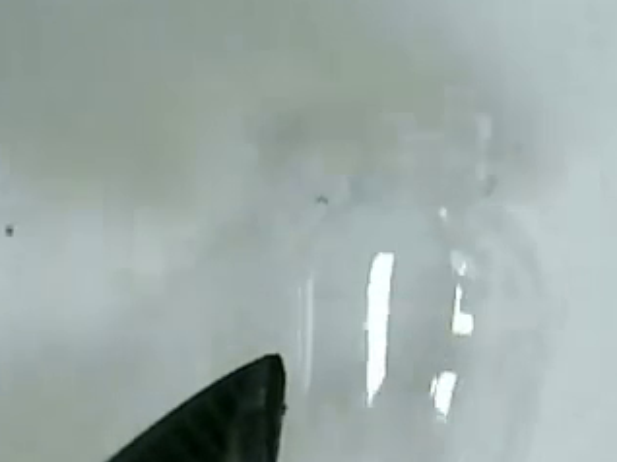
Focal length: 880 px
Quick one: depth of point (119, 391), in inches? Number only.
6.3
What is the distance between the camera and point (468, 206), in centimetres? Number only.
15.2
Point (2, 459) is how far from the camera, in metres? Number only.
0.164
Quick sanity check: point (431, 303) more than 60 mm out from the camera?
yes
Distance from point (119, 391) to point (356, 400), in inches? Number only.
1.7
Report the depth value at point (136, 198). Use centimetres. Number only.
14.8
